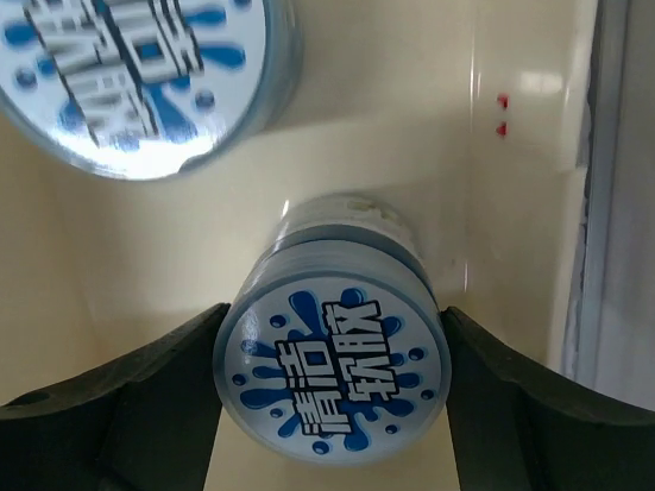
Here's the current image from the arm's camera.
The 3D distance between point (502, 419) and point (294, 429) comes to 6.1 cm.
The camera sees point (67, 208) at a depth of 18.4 cm.
The estimated depth of point (294, 429) from the camera is 12.3 cm.
The direct distance between point (458, 284) and point (67, 208) works out to 15.7 cm.
Seen from the camera, point (458, 284) lies at a depth of 19.0 cm.
